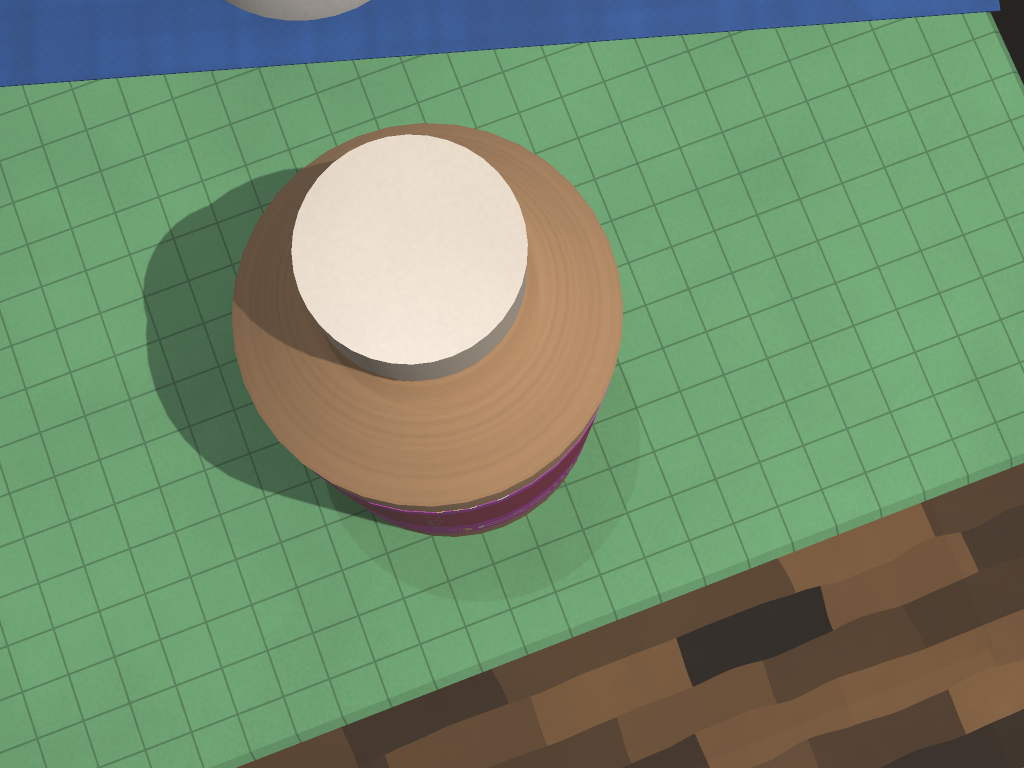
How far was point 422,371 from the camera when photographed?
0.187 metres

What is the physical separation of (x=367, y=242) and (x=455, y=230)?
0.011m

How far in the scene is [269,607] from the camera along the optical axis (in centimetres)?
30.1

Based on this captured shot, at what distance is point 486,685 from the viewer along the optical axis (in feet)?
3.177

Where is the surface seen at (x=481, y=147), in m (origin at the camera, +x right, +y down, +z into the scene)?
(-0.005, -0.036, 0.218)

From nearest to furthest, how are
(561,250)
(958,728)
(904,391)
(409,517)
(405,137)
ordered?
(405,137), (561,250), (409,517), (904,391), (958,728)

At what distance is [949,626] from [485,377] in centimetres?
84.6

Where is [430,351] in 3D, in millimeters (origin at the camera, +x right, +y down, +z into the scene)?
(-10, -4, 181)

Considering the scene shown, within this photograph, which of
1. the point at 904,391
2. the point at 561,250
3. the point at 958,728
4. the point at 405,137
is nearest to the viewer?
the point at 405,137

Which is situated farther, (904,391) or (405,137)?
(904,391)

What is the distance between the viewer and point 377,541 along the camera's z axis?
30.3 cm

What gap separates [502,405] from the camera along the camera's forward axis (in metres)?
0.205

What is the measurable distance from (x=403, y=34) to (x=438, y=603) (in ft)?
0.409

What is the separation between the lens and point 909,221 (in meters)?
0.314

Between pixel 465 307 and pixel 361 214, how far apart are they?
1.8 centimetres

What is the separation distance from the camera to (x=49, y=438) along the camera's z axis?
306 mm

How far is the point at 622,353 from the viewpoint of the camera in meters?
0.309

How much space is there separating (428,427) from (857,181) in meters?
0.150

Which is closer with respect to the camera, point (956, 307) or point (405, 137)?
point (405, 137)

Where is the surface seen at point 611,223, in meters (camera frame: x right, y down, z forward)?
(0.022, -0.035, 0.314)

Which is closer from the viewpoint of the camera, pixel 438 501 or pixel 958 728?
pixel 438 501

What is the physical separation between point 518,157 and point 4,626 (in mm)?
158

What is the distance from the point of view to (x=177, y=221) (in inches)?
12.35
